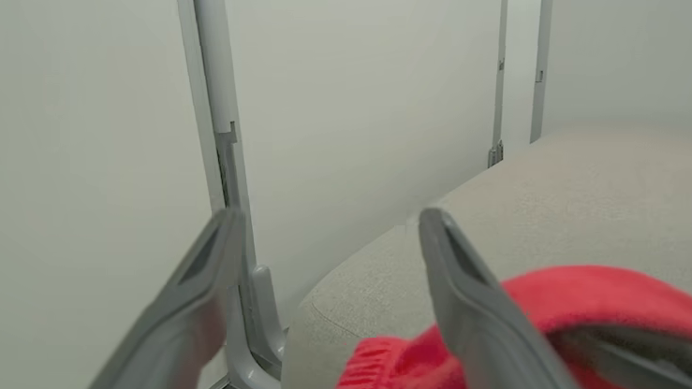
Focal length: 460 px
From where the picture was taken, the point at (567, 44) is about 1164 millimeters away.
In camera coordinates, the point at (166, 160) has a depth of 627 millimeters.
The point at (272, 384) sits 779 millimeters from the camera.
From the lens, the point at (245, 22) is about 683 millimeters away.
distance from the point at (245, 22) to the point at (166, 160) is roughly 239 millimeters
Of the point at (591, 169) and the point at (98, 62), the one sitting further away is the point at (591, 169).
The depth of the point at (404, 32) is 1001 millimeters.
